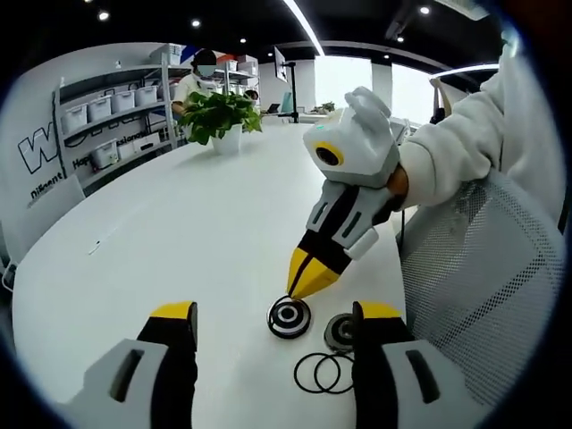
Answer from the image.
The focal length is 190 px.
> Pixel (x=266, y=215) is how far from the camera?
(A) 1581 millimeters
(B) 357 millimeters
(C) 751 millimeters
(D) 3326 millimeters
(B) 357 millimeters
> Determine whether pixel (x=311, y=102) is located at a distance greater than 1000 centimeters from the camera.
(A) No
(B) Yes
(A) No
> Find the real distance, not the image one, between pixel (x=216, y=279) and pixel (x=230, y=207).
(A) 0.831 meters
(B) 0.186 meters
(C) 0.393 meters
(B) 0.186 meters
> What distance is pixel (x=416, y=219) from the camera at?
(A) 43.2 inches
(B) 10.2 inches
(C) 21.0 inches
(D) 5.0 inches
(B) 10.2 inches
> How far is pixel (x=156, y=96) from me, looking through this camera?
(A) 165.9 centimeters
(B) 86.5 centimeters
(A) 165.9 centimeters
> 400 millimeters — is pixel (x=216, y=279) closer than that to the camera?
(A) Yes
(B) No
(A) Yes
